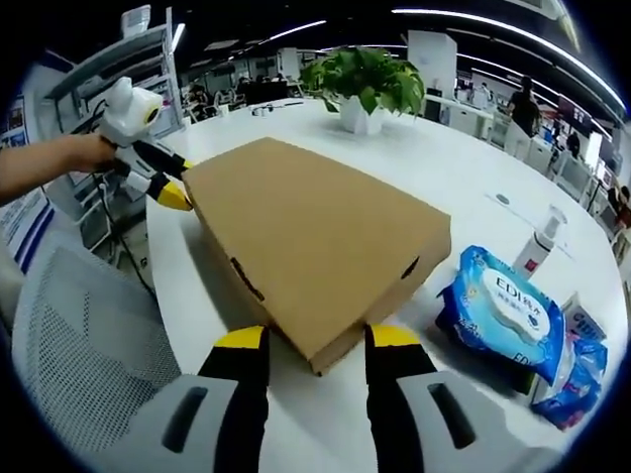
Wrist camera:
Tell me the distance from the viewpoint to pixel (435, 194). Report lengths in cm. 34.1
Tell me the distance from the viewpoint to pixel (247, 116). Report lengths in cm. 98.7
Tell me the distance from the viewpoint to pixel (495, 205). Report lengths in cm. 31.4
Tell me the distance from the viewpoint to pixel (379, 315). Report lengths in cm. 11.5
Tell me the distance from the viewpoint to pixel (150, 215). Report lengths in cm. 34.3
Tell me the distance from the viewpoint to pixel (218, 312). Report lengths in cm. 19.8
